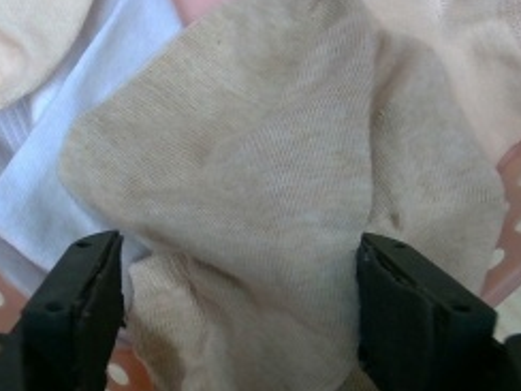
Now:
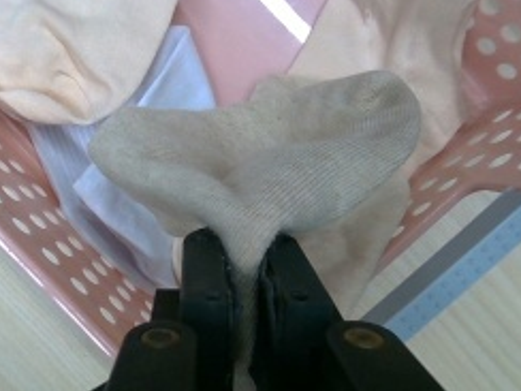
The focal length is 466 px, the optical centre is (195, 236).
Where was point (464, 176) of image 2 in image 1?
out of view
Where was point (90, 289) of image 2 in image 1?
out of view
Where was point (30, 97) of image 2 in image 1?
out of view
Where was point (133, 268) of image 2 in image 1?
hidden
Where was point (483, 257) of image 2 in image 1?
out of view
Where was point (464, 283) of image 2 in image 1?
out of view
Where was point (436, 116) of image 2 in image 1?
out of view
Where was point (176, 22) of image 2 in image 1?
out of view
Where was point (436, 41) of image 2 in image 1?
out of view
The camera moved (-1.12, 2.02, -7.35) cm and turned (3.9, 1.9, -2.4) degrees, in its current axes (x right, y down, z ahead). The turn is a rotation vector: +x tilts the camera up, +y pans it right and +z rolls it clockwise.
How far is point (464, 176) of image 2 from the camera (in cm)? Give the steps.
In image 1: out of view, so can't triangulate
Estimated depth ≈ 19.5 cm
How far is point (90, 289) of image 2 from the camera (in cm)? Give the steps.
In image 1: out of view, so can't triangulate
Estimated depth ≈ 17.7 cm
